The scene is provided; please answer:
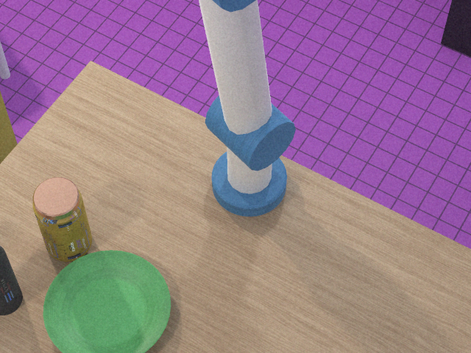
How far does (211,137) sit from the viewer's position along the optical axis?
1841 millimetres

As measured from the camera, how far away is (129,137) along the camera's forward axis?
1.842 m

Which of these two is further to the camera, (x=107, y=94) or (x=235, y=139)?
(x=107, y=94)

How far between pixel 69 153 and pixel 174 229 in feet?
0.825

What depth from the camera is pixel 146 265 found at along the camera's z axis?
167.5 centimetres

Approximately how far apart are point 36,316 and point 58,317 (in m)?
0.042

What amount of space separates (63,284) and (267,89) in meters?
0.476

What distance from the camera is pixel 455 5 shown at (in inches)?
106.25

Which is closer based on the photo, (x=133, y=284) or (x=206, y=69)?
(x=133, y=284)

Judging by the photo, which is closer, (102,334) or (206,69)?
(102,334)

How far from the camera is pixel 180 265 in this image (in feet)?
5.578

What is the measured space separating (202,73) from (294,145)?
34.5cm

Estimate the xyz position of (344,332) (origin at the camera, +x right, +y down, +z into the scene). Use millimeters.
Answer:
(176, 252, 1634)

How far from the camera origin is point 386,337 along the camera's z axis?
1628 mm

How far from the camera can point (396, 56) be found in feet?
9.259

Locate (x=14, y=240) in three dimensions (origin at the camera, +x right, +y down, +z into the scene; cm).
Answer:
(-37.8, 11.0, 172.6)

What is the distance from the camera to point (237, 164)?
5.477 ft

